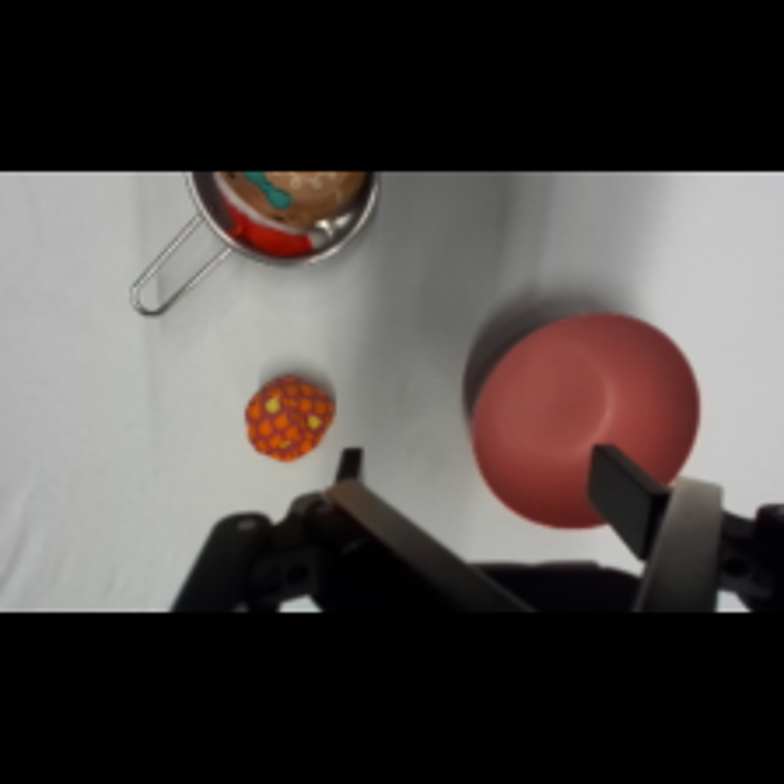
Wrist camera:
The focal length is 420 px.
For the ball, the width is 0.06 metres.
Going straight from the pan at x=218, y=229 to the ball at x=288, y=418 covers 0.15 metres.
